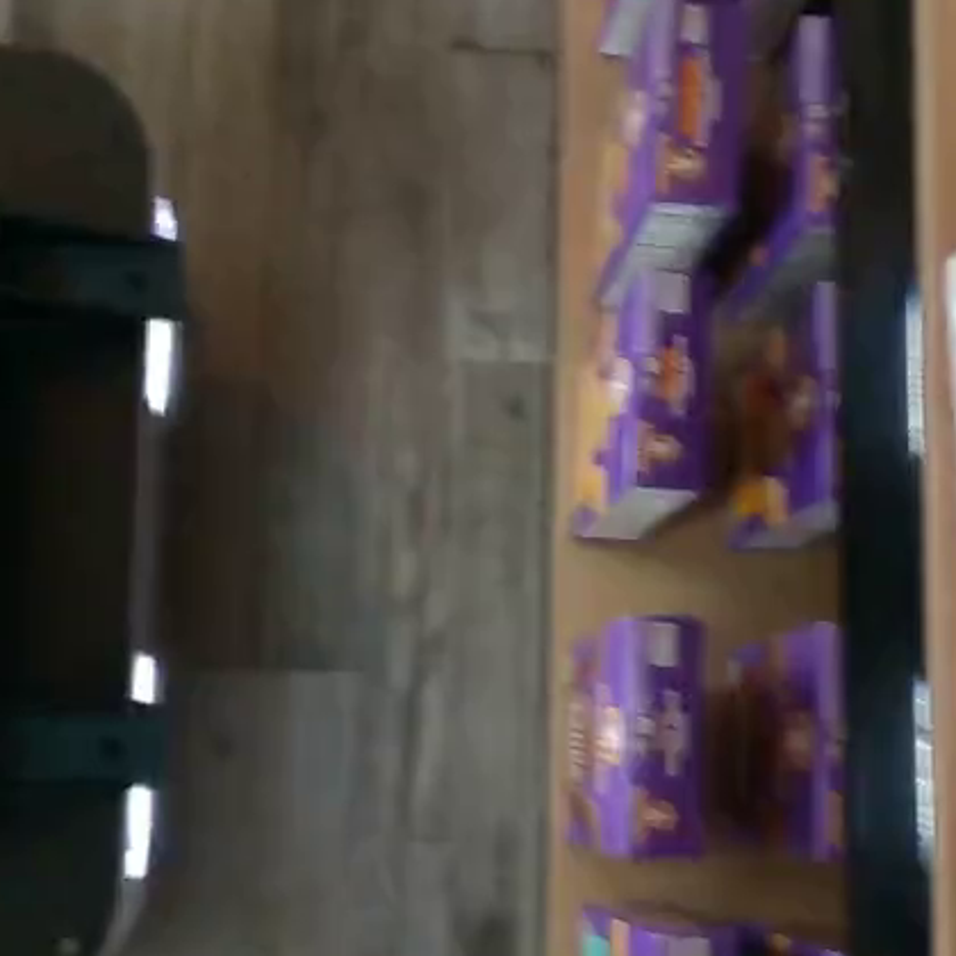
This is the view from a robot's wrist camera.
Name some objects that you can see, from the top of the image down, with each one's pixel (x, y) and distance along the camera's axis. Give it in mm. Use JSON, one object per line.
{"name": "purple snack box", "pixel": [797, 246], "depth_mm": 899}
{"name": "purple snack box", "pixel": [647, 451], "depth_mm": 811}
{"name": "purple snack box", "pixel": [786, 490], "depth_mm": 895}
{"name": "purple snack box", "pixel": [811, 688], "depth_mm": 825}
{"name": "purple snack box", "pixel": [647, 763], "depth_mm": 777}
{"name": "purple snack box", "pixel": [581, 818], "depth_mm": 893}

